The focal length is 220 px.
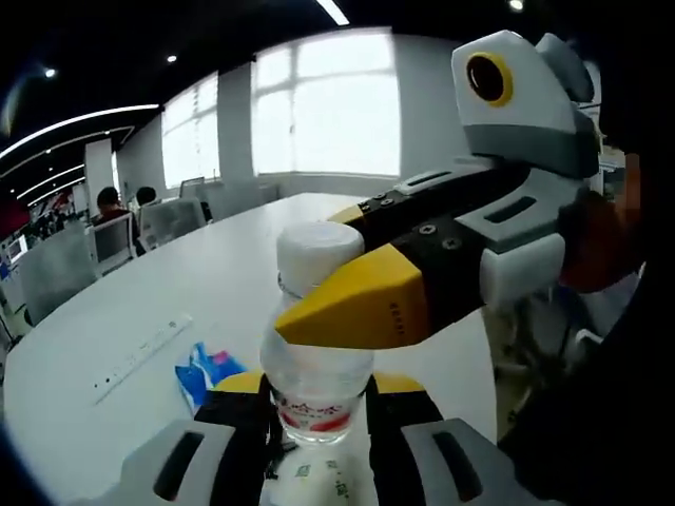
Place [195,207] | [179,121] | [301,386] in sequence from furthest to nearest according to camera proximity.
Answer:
[179,121] → [195,207] → [301,386]

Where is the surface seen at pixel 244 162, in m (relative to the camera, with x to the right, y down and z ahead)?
(-1.103, -1.399, 2.596)

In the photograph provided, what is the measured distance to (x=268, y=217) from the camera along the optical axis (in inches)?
44.95

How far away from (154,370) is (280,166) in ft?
8.576

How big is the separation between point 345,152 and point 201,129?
2.484 meters

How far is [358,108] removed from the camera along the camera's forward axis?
71.19 inches

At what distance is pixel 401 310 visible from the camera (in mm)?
55

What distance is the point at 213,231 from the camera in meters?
0.970

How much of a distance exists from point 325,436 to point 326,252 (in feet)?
0.361

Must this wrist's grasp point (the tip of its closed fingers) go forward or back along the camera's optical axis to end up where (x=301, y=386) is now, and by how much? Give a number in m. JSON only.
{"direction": "back", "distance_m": 0.039}

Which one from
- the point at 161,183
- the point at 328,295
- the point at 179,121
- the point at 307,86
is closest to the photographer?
the point at 328,295

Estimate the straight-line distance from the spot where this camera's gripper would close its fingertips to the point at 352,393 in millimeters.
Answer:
38

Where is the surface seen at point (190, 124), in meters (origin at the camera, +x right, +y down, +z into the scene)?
(-2.329, -2.442, 2.696)

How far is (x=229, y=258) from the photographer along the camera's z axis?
0.682 m

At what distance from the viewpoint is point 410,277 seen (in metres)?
0.051

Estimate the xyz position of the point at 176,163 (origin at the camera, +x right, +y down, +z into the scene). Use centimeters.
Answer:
(-281.8, -195.4, 316.0)

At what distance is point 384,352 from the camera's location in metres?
0.341

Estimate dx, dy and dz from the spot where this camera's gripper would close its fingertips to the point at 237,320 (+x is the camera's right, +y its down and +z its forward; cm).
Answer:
(-17.7, 5.5, 29.2)

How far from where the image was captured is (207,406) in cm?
6.7

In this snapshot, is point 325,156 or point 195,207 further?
point 325,156

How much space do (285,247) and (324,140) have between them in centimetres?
245.5

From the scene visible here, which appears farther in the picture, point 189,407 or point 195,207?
point 195,207

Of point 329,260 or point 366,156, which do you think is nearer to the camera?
point 329,260

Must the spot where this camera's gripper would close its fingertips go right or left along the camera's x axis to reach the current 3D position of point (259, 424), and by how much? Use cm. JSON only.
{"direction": "left", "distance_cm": 2.2}

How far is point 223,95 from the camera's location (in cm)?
223.9

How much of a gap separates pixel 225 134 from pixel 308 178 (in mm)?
1524

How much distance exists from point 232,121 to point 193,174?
1.278m
